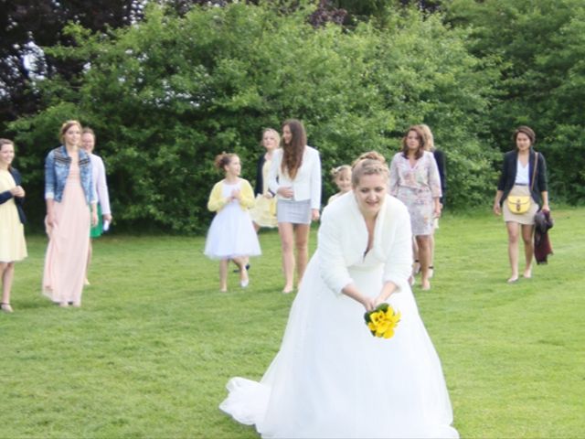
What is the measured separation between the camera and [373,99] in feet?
79.6

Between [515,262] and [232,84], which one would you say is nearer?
[515,262]

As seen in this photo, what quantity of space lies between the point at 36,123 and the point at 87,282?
7.91m

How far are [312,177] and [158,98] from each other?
380 inches

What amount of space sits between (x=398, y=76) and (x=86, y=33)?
7.90 m

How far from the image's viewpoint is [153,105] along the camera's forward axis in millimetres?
21797

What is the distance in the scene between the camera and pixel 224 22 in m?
22.1

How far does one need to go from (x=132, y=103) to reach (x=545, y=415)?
1582 cm

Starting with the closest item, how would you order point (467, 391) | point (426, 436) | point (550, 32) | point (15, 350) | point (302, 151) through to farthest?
point (426, 436), point (467, 391), point (15, 350), point (302, 151), point (550, 32)

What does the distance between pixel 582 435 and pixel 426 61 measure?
20.4m

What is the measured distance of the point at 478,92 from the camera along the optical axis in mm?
27828

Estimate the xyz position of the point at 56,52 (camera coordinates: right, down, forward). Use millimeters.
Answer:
(-5129, -3621, 21906)

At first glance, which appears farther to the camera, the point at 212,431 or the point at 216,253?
the point at 216,253

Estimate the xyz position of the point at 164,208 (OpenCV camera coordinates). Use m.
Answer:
(-2.76, -0.25, 21.88)

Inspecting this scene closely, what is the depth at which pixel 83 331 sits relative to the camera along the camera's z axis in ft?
34.9

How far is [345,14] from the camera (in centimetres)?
2716

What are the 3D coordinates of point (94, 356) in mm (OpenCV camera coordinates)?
(-1844, 1274, 9406)

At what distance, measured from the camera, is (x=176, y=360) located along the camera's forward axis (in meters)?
9.16

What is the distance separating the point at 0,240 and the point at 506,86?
67.4 ft

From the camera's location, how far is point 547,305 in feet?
38.0

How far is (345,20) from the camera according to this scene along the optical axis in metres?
31.7

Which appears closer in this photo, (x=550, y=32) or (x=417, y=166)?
(x=417, y=166)

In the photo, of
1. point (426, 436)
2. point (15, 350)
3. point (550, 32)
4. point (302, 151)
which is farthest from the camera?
point (550, 32)
